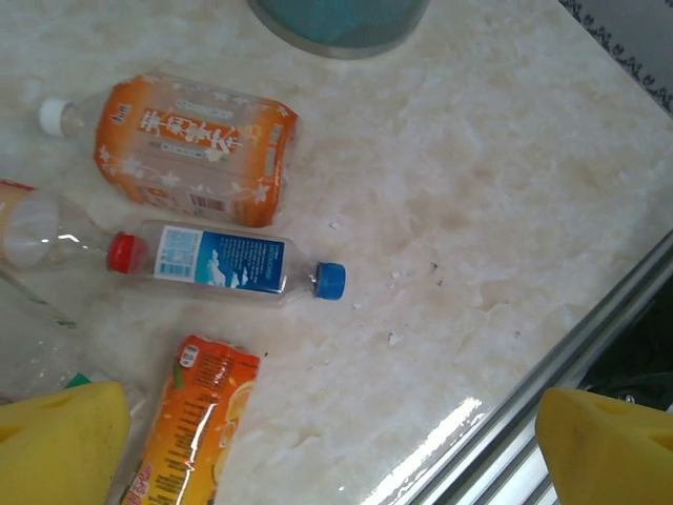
[request] To shift a zoomed-in viewing window from the loose blue cap at <329, 280> over to the blue-labelled bottle at <221, 261>, would the window move left or right?
Options: left | right
[reply] left
[request] A scanner reads this picture one horizontal line at a time, beginning with the bottom line. Which of the loose blue cap at <329, 280> or the orange juice bottle at <195, 421> does it reach first?
Options: the orange juice bottle | the loose blue cap
[reply] the orange juice bottle
[request] In which direction, rightward or leftward from the camera, would a sideways sweep of the blue-labelled bottle at <221, 261> bring it into contact with the loose blue cap at <329, 280>?
Options: leftward | rightward
[reply] rightward
[request] If a hook dragged the orange juice bottle at <195, 421> horizontally until it lined up with the picture's centre, would it move left or right?
Options: right | left
[reply] right
